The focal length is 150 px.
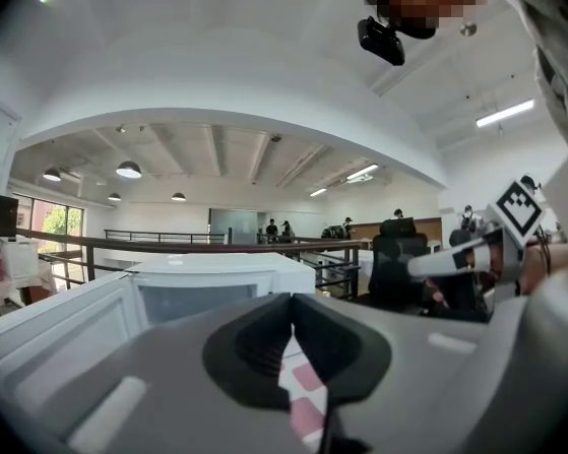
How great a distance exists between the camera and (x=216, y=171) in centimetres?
535.3

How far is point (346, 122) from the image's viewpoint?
156.9 centimetres

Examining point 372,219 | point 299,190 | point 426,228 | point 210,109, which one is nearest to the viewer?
point 210,109

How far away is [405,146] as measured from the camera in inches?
80.41

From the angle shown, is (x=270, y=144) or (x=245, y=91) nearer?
(x=245, y=91)

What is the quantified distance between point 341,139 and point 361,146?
0.321 metres

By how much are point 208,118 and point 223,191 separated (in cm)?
476.9

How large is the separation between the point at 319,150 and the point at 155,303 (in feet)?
14.888

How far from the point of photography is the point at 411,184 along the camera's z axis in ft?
13.285

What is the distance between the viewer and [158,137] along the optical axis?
2908 millimetres

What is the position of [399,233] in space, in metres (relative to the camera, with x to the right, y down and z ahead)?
(1.037, 0.068, 1.182)

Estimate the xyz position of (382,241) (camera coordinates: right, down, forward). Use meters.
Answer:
(0.937, 0.146, 1.313)

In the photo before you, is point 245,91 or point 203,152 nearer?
point 245,91

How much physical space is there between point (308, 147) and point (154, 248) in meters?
4.499

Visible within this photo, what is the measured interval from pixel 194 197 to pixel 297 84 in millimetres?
5313

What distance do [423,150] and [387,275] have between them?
3055 mm

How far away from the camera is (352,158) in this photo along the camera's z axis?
4532mm

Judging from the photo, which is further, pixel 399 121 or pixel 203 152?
pixel 203 152

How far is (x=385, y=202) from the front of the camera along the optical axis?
486.7cm

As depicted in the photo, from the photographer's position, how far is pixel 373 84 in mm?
1735

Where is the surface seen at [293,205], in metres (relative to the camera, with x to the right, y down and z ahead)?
(0.381, -0.888, 6.302)

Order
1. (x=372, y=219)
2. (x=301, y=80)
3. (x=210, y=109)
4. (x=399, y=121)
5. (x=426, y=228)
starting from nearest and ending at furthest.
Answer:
(x=210, y=109)
(x=301, y=80)
(x=399, y=121)
(x=426, y=228)
(x=372, y=219)

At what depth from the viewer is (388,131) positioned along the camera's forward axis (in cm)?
188.5
